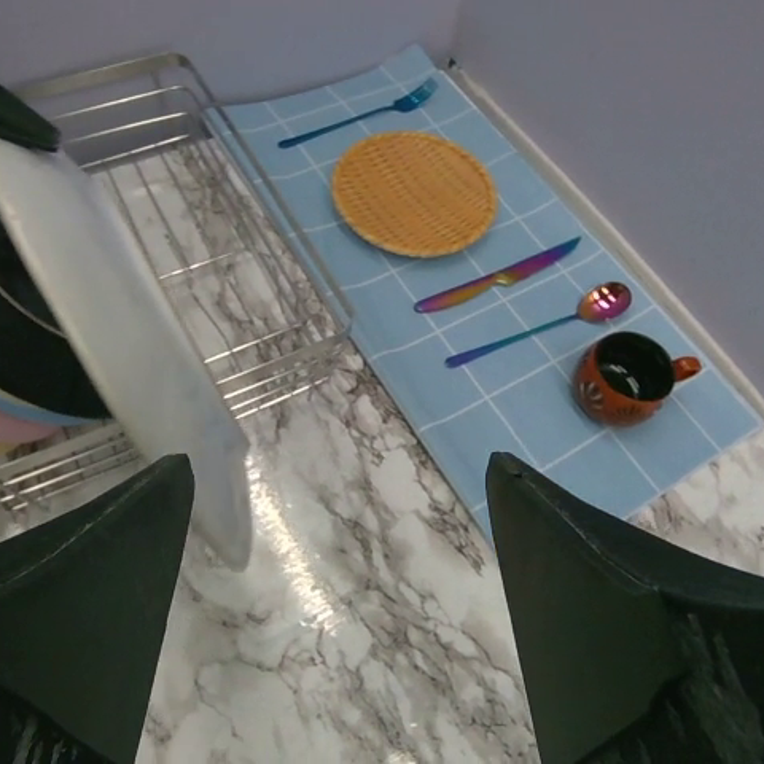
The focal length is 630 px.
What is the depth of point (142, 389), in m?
0.183
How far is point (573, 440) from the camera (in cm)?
57.2
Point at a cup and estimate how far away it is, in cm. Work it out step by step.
Pixel: (624, 378)
Edge pixels: (586, 414), (659, 345)
Apparent size = sqrt((659 - 586)^2 + (414 - 345)^2) = 100 px
Real size ≈ 9.0 cm
Depth = focal length * real size / apparent size = 630 * 9.0 / 100 = 56.7 cm
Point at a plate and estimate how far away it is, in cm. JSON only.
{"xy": [83, 258], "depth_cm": 18.3}
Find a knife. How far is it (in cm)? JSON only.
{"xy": [529, 266], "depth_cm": 66.1}
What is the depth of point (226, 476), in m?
0.215
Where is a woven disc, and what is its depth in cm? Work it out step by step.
Pixel: (413, 191)
Edge pixels: (333, 194), (495, 194)
Apparent size = 495 - 333 = 162 px
Real size ≈ 17.6 cm
Depth = focal length * real size / apparent size = 630 * 17.6 / 162 = 68.4 cm
